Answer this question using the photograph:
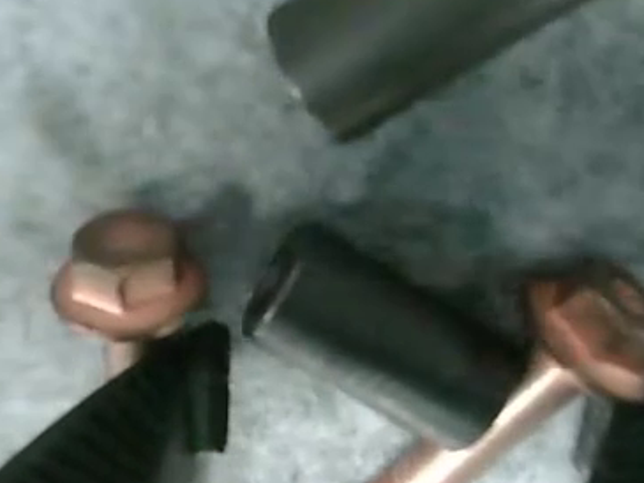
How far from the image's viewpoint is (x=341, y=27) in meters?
0.087

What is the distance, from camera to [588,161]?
0.341 ft

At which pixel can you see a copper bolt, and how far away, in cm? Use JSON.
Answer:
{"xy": [517, 418], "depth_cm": 11.4}

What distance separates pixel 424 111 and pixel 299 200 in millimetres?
21

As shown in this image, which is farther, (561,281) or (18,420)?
(18,420)

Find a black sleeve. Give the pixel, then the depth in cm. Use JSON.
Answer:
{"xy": [385, 341], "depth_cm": 10.6}

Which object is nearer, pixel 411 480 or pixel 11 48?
pixel 11 48

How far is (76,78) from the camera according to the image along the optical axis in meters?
0.104

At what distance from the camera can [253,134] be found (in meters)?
0.106

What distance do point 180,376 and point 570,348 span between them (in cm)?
5.1

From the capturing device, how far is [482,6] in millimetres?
84

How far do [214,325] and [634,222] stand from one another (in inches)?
2.36

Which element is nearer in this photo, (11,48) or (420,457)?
(11,48)

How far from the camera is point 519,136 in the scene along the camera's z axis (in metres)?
0.103

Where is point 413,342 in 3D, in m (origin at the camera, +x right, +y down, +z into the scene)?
(0.012, 0.013, 0.107)

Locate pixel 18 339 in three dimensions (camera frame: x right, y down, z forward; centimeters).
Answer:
(-4.8, 1.5, 12.5)

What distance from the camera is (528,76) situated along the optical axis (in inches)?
3.90

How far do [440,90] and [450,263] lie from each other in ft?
0.083

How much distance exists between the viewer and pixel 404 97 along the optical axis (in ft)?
0.300
